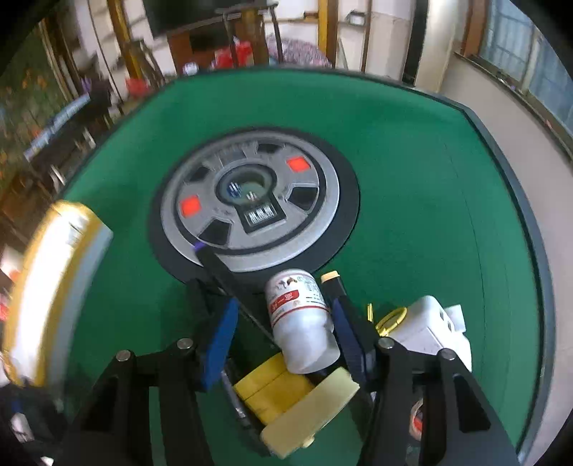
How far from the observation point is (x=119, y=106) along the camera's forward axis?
5.668ft

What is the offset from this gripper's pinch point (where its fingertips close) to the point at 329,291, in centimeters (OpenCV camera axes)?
(2.7, -0.5, 0.8)

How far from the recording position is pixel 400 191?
0.215 m

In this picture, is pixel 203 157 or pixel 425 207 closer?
pixel 425 207

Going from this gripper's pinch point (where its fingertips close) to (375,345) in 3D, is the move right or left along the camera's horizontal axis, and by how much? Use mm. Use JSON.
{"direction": "right", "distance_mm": 34}

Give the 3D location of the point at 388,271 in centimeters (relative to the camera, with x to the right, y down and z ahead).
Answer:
(8.8, 2.5, 17.2)

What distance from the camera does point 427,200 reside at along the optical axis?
0.209 meters

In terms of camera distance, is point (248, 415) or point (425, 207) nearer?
point (248, 415)

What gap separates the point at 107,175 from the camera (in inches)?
10.50

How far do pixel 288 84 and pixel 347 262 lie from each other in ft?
1.269

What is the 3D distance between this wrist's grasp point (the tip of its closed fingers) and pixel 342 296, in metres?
0.036

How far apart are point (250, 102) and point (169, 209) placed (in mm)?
246

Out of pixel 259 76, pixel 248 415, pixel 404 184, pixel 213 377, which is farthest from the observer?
pixel 259 76

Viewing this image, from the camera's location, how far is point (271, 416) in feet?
0.306

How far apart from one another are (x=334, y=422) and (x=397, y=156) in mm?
293

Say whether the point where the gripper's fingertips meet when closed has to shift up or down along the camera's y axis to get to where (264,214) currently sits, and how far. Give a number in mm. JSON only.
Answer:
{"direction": "up", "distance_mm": 62}

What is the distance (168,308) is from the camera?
0.164 meters

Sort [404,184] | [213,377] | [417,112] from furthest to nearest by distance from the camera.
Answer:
[417,112] → [404,184] → [213,377]

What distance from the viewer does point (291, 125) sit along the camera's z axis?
28.0 cm

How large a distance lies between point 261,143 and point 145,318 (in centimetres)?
23.5

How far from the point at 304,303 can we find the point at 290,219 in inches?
3.97

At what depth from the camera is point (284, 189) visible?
0.219 metres

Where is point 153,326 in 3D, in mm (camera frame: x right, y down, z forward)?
(-113, 72, 156)

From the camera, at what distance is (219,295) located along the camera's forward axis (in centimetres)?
16.9

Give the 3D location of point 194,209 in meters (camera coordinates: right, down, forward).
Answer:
(-0.093, -0.033, 0.212)

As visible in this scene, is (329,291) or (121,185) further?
(121,185)

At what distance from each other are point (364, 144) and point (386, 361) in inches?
10.41
